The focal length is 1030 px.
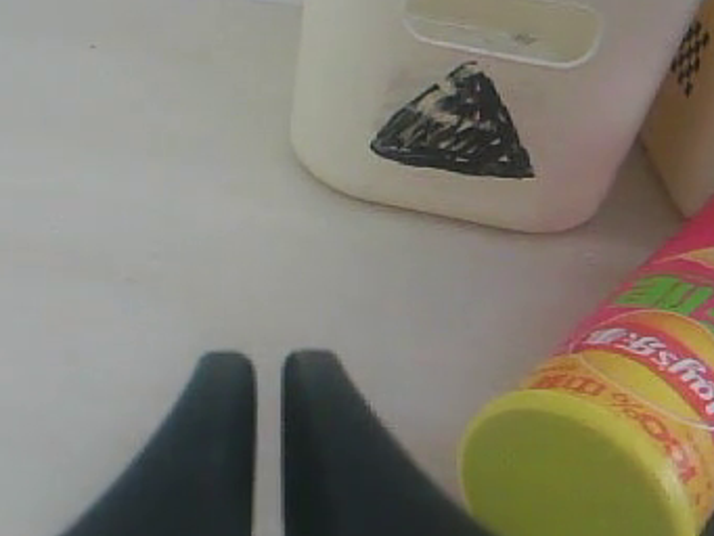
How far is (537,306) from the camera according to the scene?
454mm

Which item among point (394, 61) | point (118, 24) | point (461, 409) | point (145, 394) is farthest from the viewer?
point (118, 24)

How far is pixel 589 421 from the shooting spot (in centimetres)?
29.7

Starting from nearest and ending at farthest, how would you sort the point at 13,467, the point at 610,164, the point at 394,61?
the point at 13,467
the point at 394,61
the point at 610,164

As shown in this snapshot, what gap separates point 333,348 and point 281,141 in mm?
152

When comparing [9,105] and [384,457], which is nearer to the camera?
[384,457]

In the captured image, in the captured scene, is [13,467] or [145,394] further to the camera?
[145,394]

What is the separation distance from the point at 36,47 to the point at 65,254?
7.32 inches

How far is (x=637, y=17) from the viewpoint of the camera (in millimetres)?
414

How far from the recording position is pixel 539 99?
440 mm

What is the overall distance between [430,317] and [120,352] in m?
0.130

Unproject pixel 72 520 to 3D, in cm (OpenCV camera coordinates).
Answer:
(-8.8, 7.8, 32.1)

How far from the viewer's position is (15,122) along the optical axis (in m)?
0.486

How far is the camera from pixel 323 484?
8.7 cm

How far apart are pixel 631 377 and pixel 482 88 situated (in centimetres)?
16.6

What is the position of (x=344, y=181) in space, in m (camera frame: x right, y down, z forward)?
(-0.006, -0.041, 0.482)

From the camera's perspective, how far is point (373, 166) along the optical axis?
47.2 centimetres

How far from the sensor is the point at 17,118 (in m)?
0.490

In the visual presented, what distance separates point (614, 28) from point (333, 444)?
356mm

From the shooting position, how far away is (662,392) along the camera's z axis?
1.032ft

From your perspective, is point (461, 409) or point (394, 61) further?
point (394, 61)

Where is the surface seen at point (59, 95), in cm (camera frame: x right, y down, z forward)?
(-15.2, -8.8, 51.5)

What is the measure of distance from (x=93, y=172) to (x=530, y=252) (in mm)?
206
